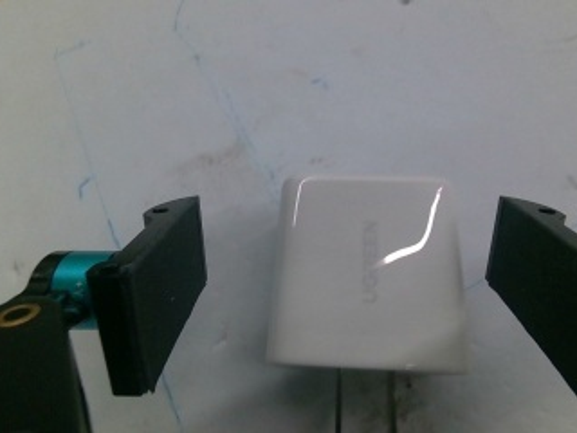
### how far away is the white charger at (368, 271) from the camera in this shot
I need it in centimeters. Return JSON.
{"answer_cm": 9.1}

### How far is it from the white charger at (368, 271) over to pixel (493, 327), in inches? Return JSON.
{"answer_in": 1.9}

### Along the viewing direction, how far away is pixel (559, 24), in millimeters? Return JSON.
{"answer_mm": 151}

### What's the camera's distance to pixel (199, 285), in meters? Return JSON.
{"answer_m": 0.113}

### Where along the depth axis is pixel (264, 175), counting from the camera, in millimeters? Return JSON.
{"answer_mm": 137}

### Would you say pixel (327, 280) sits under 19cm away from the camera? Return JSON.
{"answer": true}

